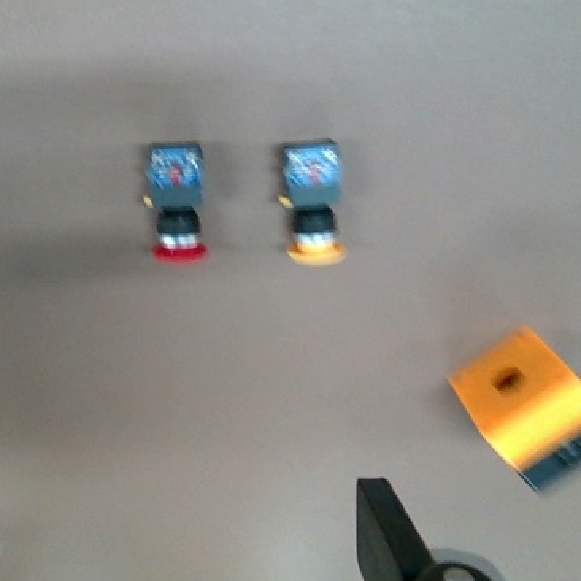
Input: Is a red button visible?
Output: Yes
